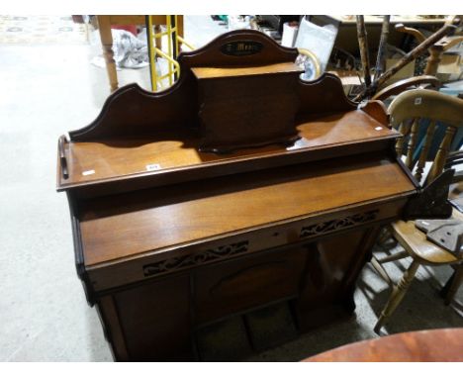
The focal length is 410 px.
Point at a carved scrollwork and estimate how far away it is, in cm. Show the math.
Position in the image: (195, 258)
Opposite edges: (143, 271), (248, 243)
Size in the image = √((248 − 143)² + (271 − 243)²) = 109 px
Real size ≈ 35.6 cm
Distance = focal length × real size ÷ size in the image = 410 × 35.6 ÷ 109 = 133.9 cm
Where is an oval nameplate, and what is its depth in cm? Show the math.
Position in the image: (241, 47)
Opposite edges: (221, 49), (262, 47)
Size in the image = √((262 − 221)² + (49 − 47)²) = 41 px
Real size ≈ 13.9 cm
Distance = focal length × real size ÷ size in the image = 410 × 13.9 ÷ 41 = 139.0 cm
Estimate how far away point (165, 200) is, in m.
1.355
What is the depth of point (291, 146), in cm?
150.2
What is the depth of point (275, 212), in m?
1.395
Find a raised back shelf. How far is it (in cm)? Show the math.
Position in the image: (218, 123)
Opposite edges: (60, 149), (381, 108)
Size in the image = √((381 − 60)² + (149 − 108)²) = 324 px
Real size ≈ 111.6 cm
Distance = focal length × real size ÷ size in the image = 410 × 111.6 ÷ 324 = 141.2 cm
